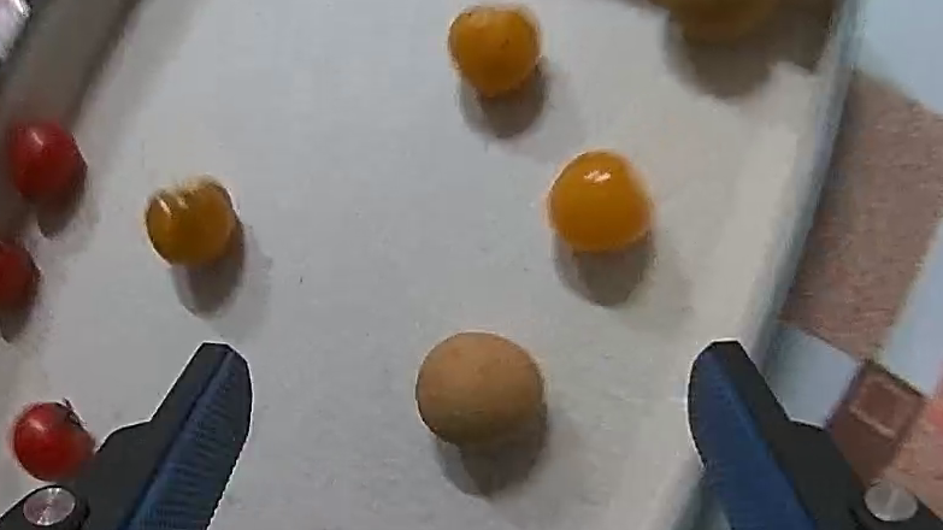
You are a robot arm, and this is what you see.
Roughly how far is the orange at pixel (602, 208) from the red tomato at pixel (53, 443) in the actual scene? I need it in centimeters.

roughly 15.1 centimeters

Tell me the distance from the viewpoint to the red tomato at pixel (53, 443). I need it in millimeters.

roughly 163 millimeters

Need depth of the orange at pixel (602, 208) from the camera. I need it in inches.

roughly 5.8 inches

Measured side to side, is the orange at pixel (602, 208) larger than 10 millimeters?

yes

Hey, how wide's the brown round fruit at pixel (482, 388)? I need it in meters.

roughly 0.025 meters

